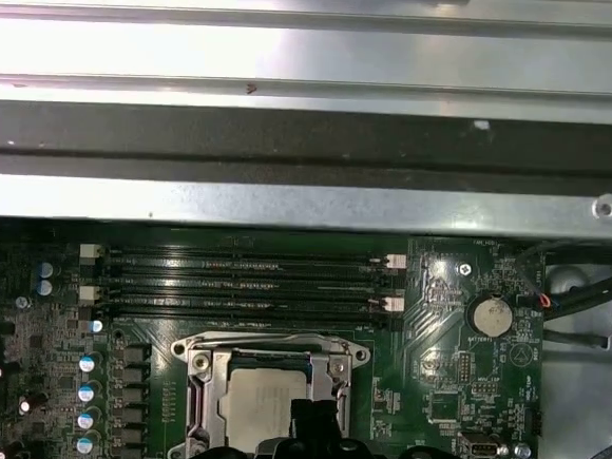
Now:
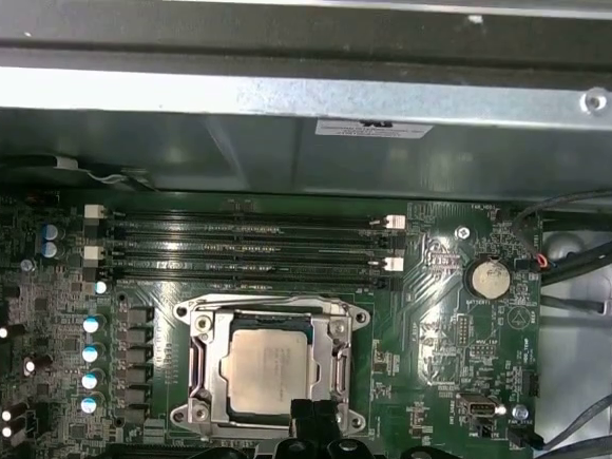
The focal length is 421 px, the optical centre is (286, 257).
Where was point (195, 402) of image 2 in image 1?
[193, 442]
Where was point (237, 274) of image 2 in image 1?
[236, 312]
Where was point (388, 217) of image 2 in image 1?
[389, 257]
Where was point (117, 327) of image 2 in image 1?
[114, 365]
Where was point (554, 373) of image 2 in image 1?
[557, 408]
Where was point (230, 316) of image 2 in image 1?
[228, 354]
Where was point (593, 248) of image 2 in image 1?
[596, 283]
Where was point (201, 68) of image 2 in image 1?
[193, 175]
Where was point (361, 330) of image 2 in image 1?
[361, 368]
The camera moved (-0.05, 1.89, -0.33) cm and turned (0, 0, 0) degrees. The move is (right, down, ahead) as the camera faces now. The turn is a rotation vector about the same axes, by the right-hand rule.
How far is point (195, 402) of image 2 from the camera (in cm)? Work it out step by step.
Match in image 1: (193, 442)
Lens distortion: small
Without the rotation = (193, 442) rotated by (0, 0, 0) degrees = (193, 442)
Disparity in y = 442 − 402 = 40 px
Pixels from centre = 442 − 257 = 185 px
Depth = (focal length × move down − pixels from centre × move ahead) / disparity = (421 × 1.89 − 185 × (-0.33)) / 40 = (795.69 − (-61.05)) / 40 = 856.74 / 40 = 21.4 cm
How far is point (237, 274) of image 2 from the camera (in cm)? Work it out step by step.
Match in image 1: (236, 312)
Lens distortion: small
Without the rotation = (236, 312) rotated by (0, 0, 0) degrees = (236, 312)
Disparity in y = 312 − 274 = 38 px
Pixels from centre = 312 − 257 = 55 px
Depth = (focal length × move down − pixels from centre × move ahead) / disparity = (421 × 1.89 − 55 × (-0.33)) / 38 = (795.69 − (-18.15)) / 38 = 813.84 / 38 = 21.4 cm
